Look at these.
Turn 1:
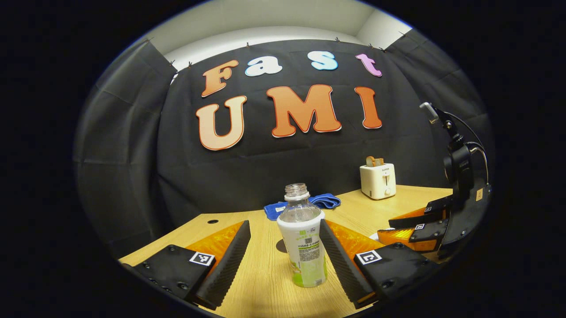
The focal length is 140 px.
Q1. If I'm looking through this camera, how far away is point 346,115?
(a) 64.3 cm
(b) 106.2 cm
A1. a

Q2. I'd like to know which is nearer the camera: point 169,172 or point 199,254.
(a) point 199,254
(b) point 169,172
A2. a

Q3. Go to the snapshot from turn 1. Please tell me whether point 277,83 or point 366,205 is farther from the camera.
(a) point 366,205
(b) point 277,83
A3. b

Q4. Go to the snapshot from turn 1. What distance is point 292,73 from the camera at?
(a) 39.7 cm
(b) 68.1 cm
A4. b

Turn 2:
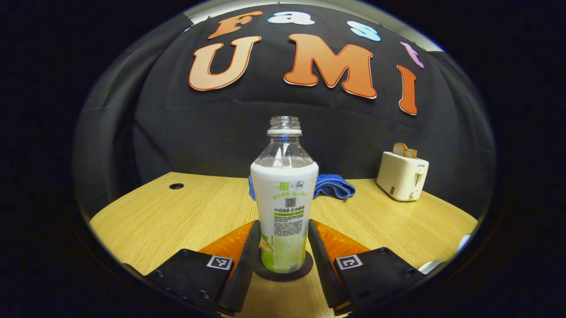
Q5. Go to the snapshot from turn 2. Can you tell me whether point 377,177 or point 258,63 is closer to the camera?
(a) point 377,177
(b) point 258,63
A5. b

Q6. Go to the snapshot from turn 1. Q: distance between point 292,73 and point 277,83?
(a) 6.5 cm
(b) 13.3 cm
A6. b

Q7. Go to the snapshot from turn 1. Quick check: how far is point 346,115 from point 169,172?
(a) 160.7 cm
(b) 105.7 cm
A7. b

